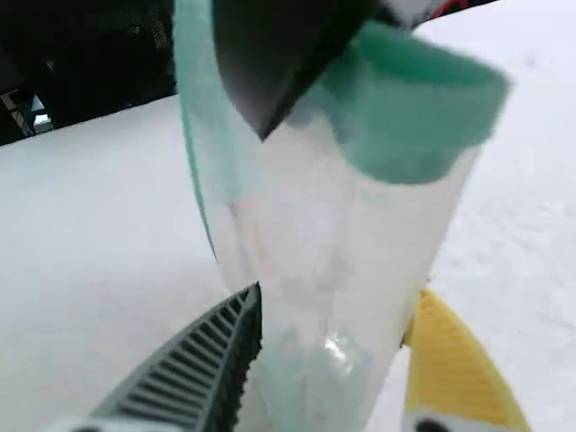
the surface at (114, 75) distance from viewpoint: 57.5 centimeters
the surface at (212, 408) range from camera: 8.2 centimeters
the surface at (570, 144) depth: 38.1 centimeters
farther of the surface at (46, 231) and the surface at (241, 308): The surface at (46, 231)
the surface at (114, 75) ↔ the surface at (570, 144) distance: 55.4 centimeters
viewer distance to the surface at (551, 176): 35.5 centimeters
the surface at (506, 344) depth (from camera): 25.8 centimeters
